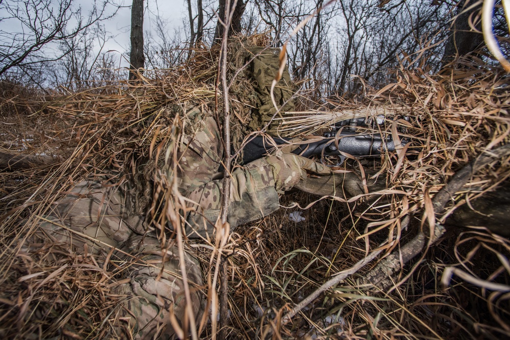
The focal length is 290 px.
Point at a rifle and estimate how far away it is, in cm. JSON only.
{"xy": [330, 142], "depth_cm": 108.6}
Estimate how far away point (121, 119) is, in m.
1.052
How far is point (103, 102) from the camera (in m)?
1.121
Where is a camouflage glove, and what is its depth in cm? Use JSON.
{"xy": [292, 170], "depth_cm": 103.7}
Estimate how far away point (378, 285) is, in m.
0.806
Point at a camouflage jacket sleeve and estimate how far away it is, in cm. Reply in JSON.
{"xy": [210, 187], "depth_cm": 99.4}
